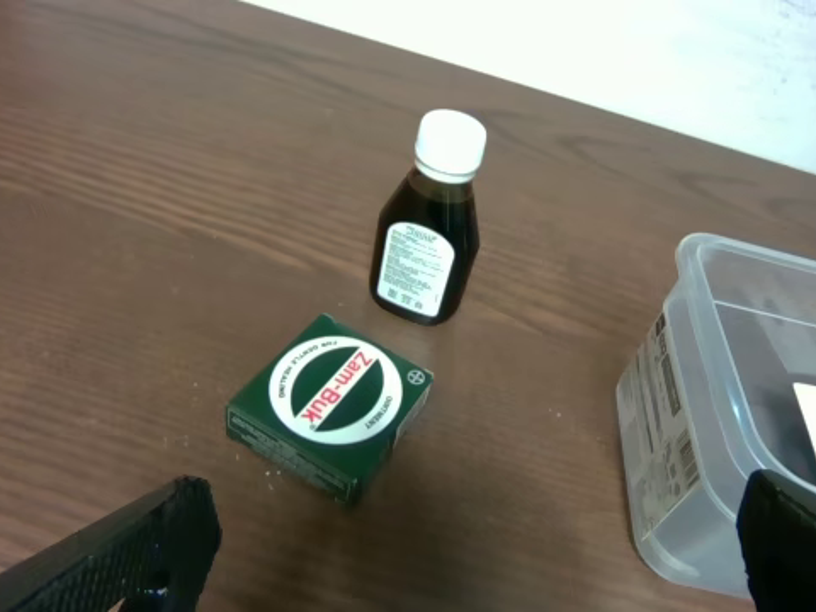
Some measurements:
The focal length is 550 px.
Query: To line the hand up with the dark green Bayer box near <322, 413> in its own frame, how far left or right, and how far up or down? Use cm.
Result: left by 6 / down by 7
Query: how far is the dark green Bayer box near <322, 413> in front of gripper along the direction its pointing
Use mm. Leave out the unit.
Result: 115
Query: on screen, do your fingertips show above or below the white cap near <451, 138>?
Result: below
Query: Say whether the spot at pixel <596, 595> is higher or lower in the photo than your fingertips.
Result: lower
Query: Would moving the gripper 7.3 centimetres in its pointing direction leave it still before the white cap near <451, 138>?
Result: yep
